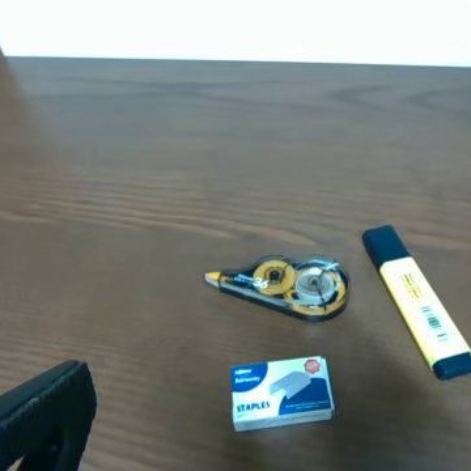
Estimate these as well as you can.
- check: width of the yellow highlighter < 4 centimetres?
- Yes.
- Please report the distance between the lens and the yellow highlighter. Reply in plain English.
- The camera is 24.3 centimetres from the yellow highlighter.
